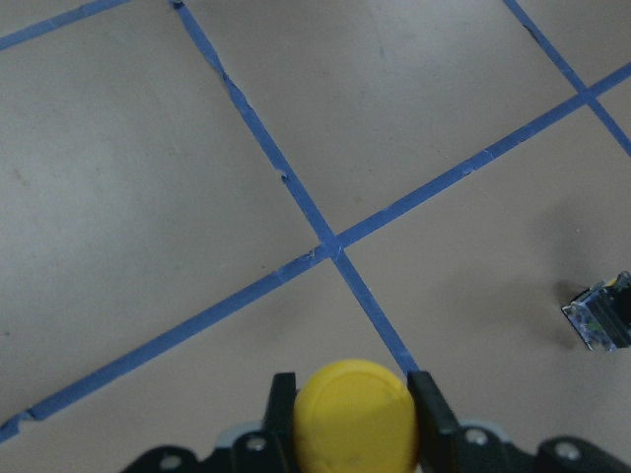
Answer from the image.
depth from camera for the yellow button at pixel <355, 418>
Around 13 centimeters.
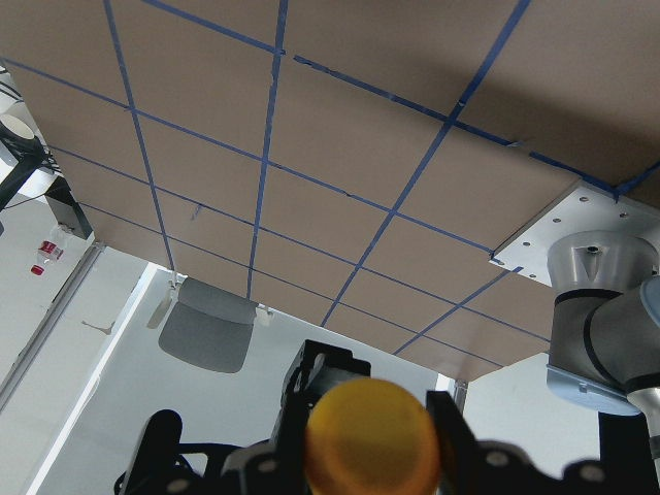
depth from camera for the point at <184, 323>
Around 215 centimeters.
